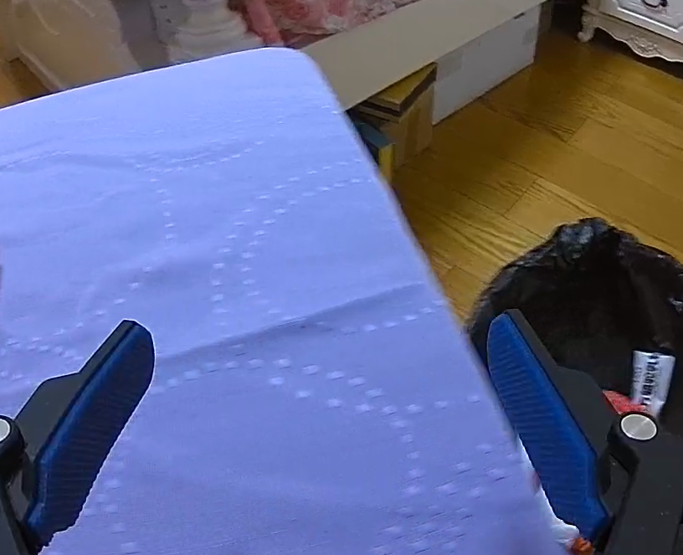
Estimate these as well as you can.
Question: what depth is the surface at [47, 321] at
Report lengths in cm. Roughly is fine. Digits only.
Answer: 20

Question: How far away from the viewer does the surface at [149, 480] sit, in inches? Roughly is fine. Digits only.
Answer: 6

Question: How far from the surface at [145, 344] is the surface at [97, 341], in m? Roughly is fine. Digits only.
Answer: 0.10

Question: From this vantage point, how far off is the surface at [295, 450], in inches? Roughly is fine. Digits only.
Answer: 6

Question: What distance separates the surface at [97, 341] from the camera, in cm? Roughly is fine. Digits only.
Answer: 19

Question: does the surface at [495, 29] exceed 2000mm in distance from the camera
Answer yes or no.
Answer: No

